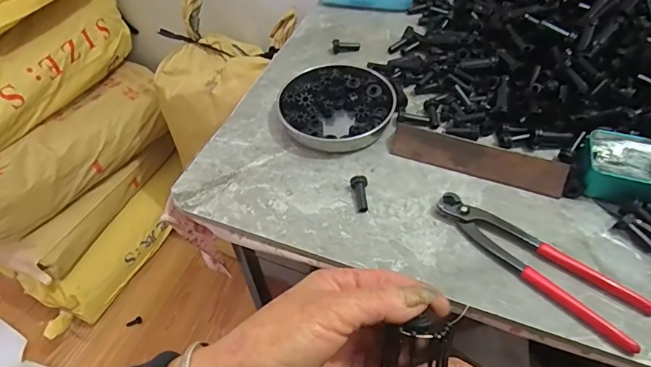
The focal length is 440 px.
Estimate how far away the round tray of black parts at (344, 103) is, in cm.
53.3
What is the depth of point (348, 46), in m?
0.62
